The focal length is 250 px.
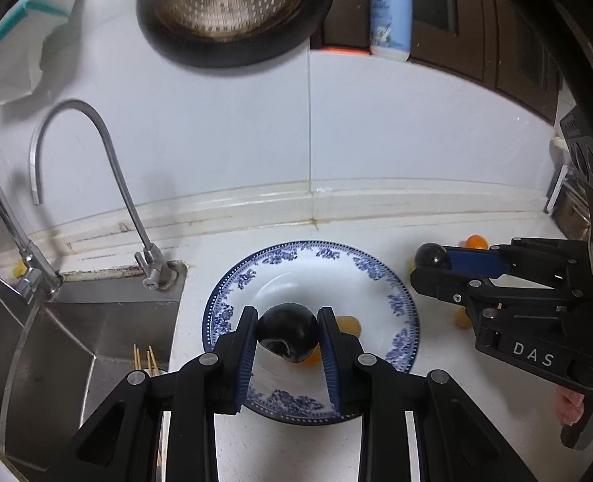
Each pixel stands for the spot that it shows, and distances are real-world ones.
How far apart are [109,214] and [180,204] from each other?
0.139 meters

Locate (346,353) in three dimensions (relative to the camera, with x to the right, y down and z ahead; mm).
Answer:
(19, 43, 85)

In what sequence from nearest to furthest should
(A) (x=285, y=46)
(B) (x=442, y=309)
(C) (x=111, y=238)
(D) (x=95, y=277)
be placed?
1. (A) (x=285, y=46)
2. (B) (x=442, y=309)
3. (D) (x=95, y=277)
4. (C) (x=111, y=238)

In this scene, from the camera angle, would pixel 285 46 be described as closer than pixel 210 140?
Yes

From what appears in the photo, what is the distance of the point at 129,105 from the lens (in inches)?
8.97

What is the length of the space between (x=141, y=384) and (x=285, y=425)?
150 millimetres

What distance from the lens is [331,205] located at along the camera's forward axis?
361mm

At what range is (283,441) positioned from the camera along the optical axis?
0.146 metres

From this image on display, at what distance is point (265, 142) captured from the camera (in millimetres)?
301

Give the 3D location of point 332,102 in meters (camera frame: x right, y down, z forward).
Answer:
(0.047, -0.177, 0.276)

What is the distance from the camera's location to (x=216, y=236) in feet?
1.157

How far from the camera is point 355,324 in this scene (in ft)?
0.703

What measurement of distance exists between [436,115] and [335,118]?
164mm

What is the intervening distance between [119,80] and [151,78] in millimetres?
48

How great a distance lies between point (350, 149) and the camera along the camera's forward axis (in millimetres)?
322

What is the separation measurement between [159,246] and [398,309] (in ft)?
1.126

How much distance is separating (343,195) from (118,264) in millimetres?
366

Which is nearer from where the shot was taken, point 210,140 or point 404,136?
point 210,140

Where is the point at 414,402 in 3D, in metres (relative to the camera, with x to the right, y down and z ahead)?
(0.040, 0.053, 0.061)

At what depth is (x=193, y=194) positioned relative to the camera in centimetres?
33.1

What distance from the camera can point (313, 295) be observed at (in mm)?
262

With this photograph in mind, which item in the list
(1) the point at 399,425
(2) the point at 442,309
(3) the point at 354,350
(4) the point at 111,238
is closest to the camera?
(1) the point at 399,425

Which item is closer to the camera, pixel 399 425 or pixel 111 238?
pixel 399 425
